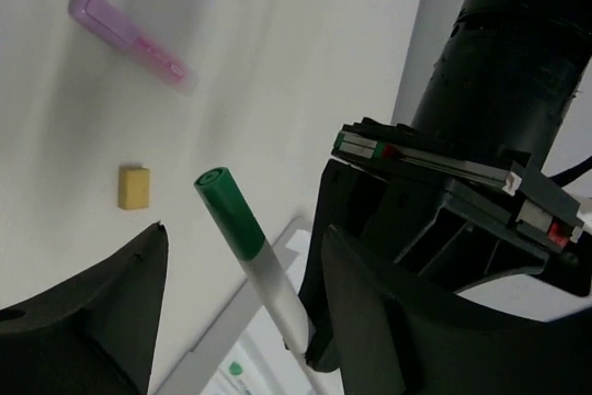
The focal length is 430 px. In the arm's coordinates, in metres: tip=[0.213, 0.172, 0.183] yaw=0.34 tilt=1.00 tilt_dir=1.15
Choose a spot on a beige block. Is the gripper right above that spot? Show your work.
Beige block: pixel (133, 179)
Where the gripper would land: (244, 237)
Offset right in the picture ≈ 0.079 m, after correcting for the viewing angle (in raw pixels, the point is left of the landing spot)
Offset up in the picture ≈ -0.020 m, after correcting for the viewing angle (in raw pixels, the point is above the landing spot)
Picture right, in the arm's axes = (cos(yaw), sin(yaw)) = (cos(0.34), sin(0.34)) = (0.943, 0.333)
Picture up, in the arm's axes = (-sin(yaw), cos(yaw)) = (-0.333, 0.943)
Move = offset right × picture right + offset up × picture up = 0.079 × (0.943, 0.333) + (-0.020) × (-0.333, 0.943) = (0.081, 0.007) m
New position = tip + move = (0.213, 0.172) + (0.081, 0.007) = (0.294, 0.179) m
Distance to move = √(0.081² + 0.007²) = 0.081 m
Lined up (within 0.02 m)? 0.081 ≥ 0.02, so no
